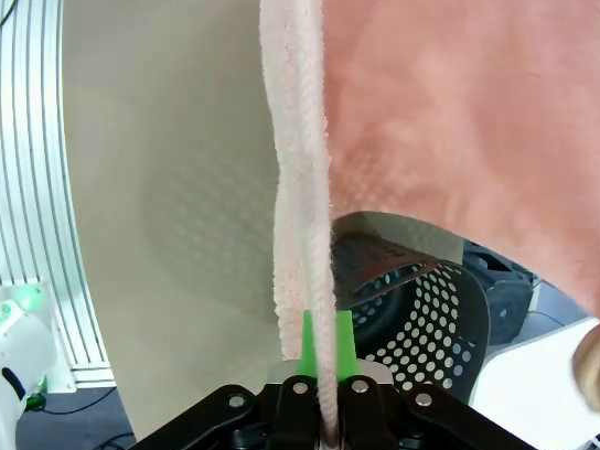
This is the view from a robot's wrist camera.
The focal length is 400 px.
Which sits in front relative to the camera, the spot at x=497, y=331 or the spot at x=405, y=370?
Answer:
The spot at x=405, y=370
So how far away from us is the spot at x=357, y=342 in this picture?
Answer:
~630 millimetres
How far is the spot at x=200, y=359 from the spot at x=405, y=370?
Answer:
~317 millimetres
